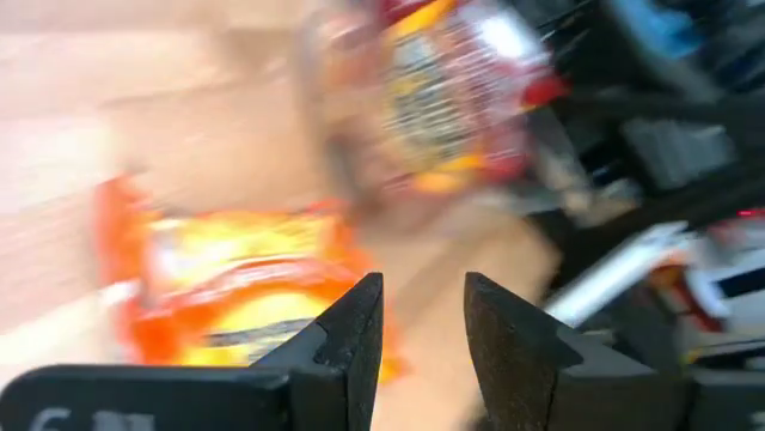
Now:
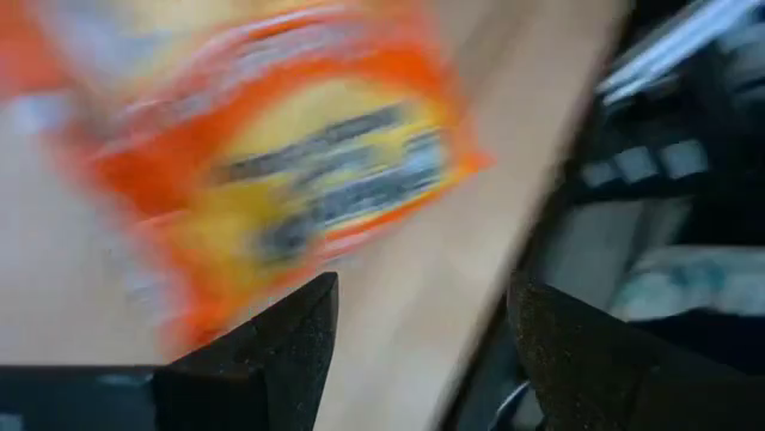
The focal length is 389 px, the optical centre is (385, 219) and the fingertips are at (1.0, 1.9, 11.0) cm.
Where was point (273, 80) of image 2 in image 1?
[253, 289]
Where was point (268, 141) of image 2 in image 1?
[241, 324]
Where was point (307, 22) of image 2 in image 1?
[284, 260]
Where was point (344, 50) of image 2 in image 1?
[303, 278]
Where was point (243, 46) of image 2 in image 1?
[242, 269]
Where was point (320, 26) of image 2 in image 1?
[291, 264]
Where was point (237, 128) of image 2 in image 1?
[224, 314]
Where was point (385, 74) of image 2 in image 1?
[326, 294]
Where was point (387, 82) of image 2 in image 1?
[326, 298]
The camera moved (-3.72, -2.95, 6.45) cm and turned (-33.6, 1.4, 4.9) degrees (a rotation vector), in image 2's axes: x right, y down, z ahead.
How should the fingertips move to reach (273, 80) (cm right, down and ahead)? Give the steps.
In image 1: (253, 289)
Lens distortion: small
With the camera's turn undone = (253, 289) rotated by (33.6, -1.4, -4.9) degrees = (230, 64)
Parallax in x = 230 - 273 = -43 px
Pixels from centre = 230 - 385 = -155 px
Depth = (focal length * move right - pixels from centre * move ahead) / parallax = (389 * (-3.72) - (-155) * 6.45) / (-43) = (-1447.08 - (-999.75)) / (-43) = -447.33 / (-43) = 10.4 cm
Right of the camera = (x - centre x) * depth / focal length = (273 - 385) * 10.4 / 389 = -3.0 cm
Down from the camera = (y - centre y) * depth / focal length = (80 - 219) * 10.4 / 389 = -3.7 cm
Offset = (right, down, depth) - fingertips = (-3.0, -3.7, 10.4) - (1.0, 1.9, 11.0) = (-4.0, -5.6, -0.6) cm
Between the fingers? no
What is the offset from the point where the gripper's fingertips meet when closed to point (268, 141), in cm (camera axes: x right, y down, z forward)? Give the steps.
In image 1: (241, 324)
Lens distortion: small
With the camera's turn undone = (241, 324) rotated by (33.6, -1.4, -4.9) degrees = (228, 102)
Parallax in x = 228 - 268 = -40 px
Pixels from centre = 228 - 385 = -157 px
Depth = (focal length * move right - pixels from centre * move ahead) / parallax = (389 * (-3.72) - (-157) * 6.45) / (-40) = (-1447.08 - (-1012.65)) / (-40) = -434.43 / (-40) = 10.9 cm
Right of the camera = (x - centre x) * depth / focal length = (268 - 385) * 10.9 / 389 = -3.3 cm
Down from the camera = (y - centre y) * depth / focal length = (141 - 219) * 10.9 / 389 = -2.2 cm
Offset = (right, down, depth) - fingertips = (-3.3, -2.2, 10.9) - (1.0, 1.9, 11.0) = (-4.3, -4.1, -0.1) cm
Between the fingers? no
